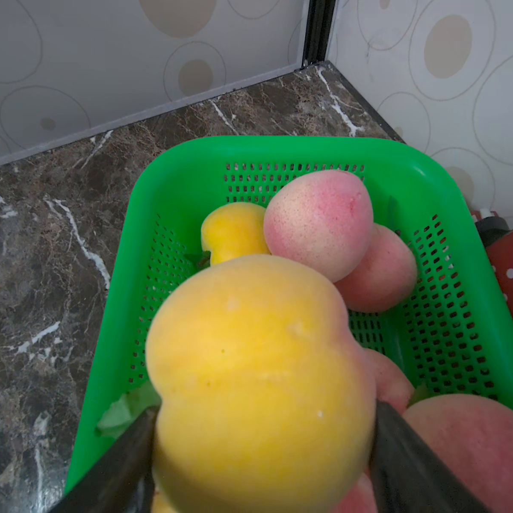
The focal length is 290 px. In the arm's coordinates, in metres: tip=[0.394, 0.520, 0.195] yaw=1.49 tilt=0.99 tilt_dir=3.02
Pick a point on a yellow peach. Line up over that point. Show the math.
Yellow peach: at (258, 378)
Spot straight below the gripper: (268, 418)
Gap right in the image ≈ -0.004 m
Gap up in the image ≈ 0.008 m
Image right, in the arm's axes = (cos(yaw), sin(yaw)) = (cos(1.49), sin(1.49)) = (0.081, 0.997)
Image up, in the arm's axes = (-sin(yaw), cos(yaw)) = (-0.997, 0.081)
Move = gap right * image right + gap up * image up = -0.004 * (0.081, 0.997) + 0.008 * (-0.997, 0.081) = (-0.008, -0.003) m
New position = tip + move = (0.394, 0.520) + (-0.008, -0.003) = (0.386, 0.517) m
Distance to move = sqrt((-0.008)^2 + (-0.003)^2) = 0.009 m
Lined up to begin with (within 0.02 m)? 0.009 < 0.02, so yes
